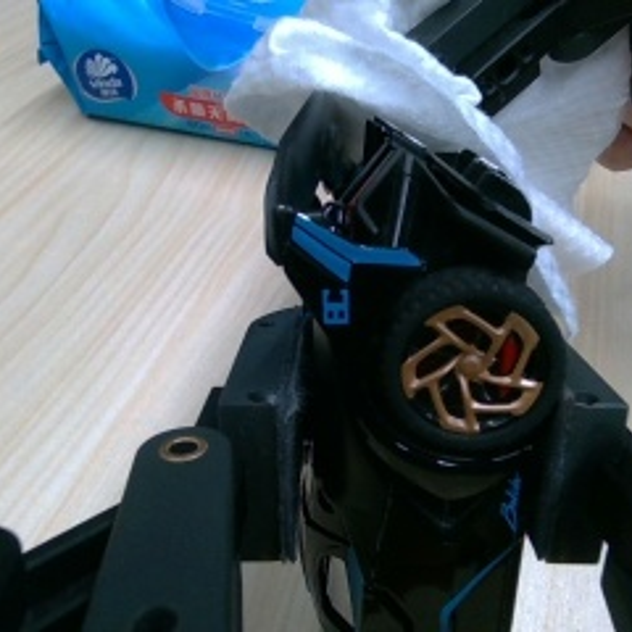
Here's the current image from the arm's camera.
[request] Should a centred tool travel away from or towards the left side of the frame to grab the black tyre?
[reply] away from
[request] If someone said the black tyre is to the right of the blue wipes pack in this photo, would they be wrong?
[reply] no
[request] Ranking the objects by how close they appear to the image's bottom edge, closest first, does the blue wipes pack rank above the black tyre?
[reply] no
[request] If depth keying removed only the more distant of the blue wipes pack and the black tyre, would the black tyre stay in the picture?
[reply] yes
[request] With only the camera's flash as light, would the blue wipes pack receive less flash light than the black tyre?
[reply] yes
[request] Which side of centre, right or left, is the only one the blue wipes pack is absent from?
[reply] right
